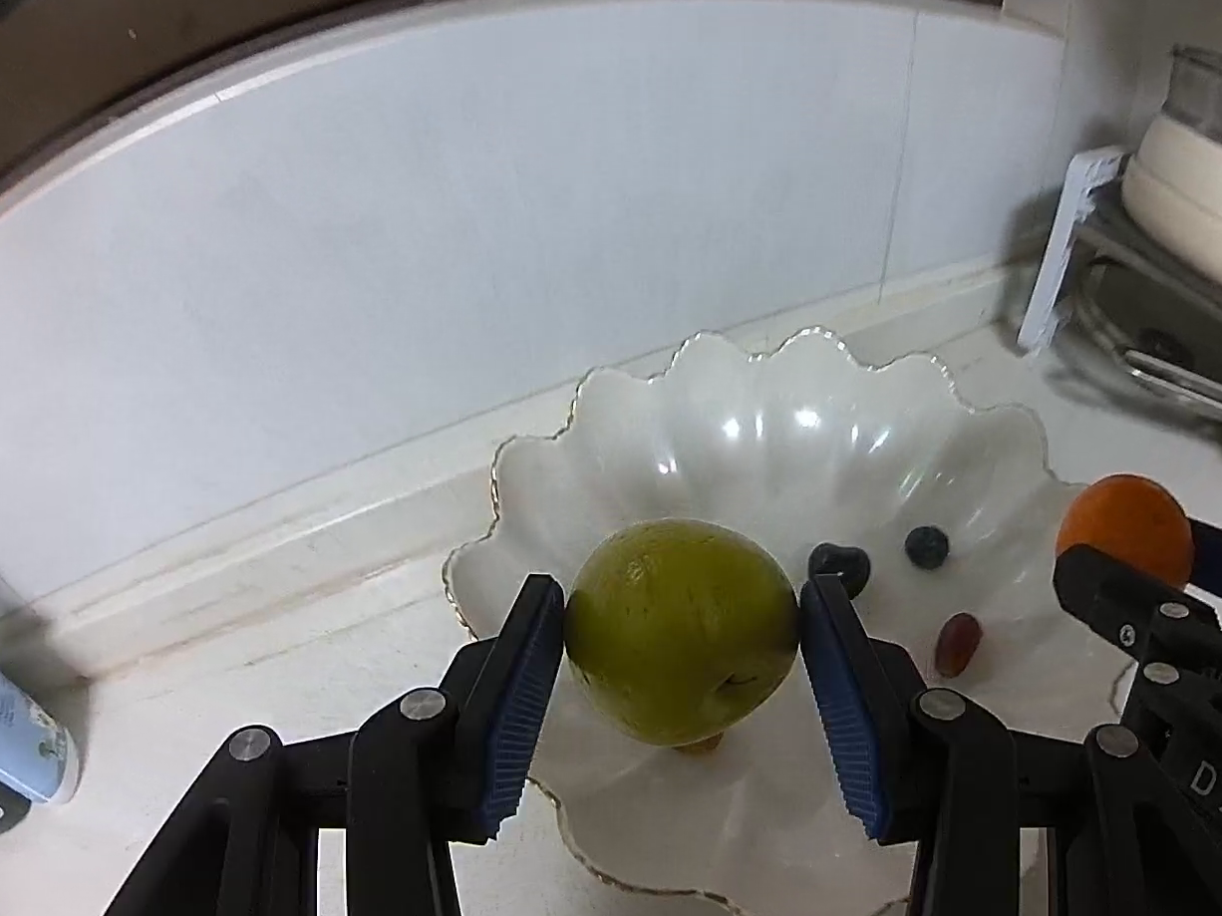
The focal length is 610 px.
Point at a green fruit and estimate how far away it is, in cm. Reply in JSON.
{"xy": [679, 611], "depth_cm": 10.2}
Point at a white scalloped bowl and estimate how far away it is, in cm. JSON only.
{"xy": [795, 450], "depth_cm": 32.6}
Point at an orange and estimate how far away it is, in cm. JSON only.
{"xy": [1127, 517], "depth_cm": 13.2}
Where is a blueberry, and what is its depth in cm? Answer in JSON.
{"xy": [828, 557], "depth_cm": 26.7}
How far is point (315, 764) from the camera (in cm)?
6.2
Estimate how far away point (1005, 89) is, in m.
0.33
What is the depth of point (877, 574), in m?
0.29
